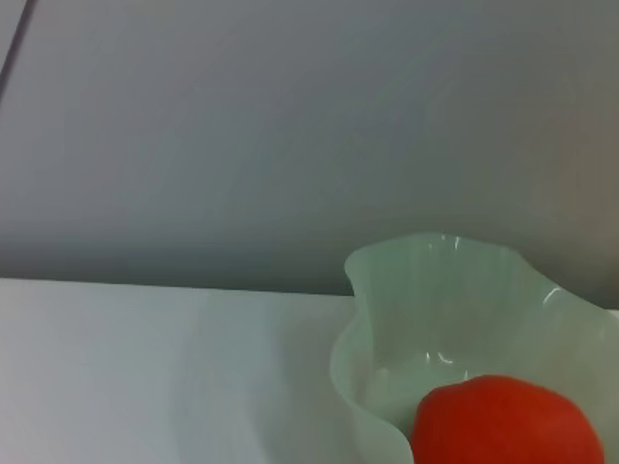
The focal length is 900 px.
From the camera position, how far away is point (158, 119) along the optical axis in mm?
368

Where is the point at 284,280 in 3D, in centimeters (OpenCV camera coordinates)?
(-1.3, 2.6, 48.2)

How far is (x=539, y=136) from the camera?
0.49 m

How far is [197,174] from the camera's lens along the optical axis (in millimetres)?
399

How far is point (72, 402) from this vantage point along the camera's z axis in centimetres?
33.8

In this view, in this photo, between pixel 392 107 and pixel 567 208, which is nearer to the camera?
pixel 392 107

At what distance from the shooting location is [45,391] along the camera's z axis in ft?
1.10

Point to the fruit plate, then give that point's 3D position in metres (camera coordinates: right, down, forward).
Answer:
(396, 277), at (0.041, 0.021, 0.422)

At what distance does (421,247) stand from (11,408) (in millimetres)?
201

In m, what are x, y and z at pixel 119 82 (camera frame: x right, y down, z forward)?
(-0.071, -0.056, 0.347)

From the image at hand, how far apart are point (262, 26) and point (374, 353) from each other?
6.05 inches

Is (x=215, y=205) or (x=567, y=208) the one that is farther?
(x=567, y=208)

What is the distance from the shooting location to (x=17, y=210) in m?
0.37

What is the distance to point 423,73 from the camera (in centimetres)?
41.5

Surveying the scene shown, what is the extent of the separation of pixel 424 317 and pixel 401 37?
13.7 centimetres

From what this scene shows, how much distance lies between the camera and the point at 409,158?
0.46 metres

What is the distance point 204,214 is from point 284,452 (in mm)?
117
